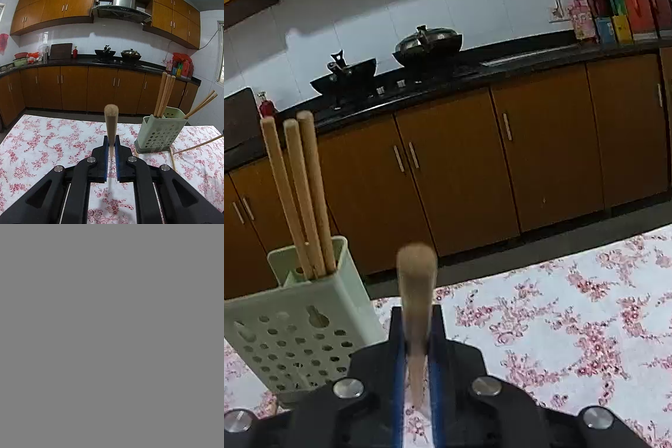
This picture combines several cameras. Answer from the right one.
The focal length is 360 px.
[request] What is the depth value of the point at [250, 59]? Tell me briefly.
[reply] The range from the camera to the point at [250, 59] is 163 cm.
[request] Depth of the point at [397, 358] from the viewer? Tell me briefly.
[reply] Looking through the camera, the point at [397, 358] is about 9 cm away.
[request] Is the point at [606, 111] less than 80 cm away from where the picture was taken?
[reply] No.
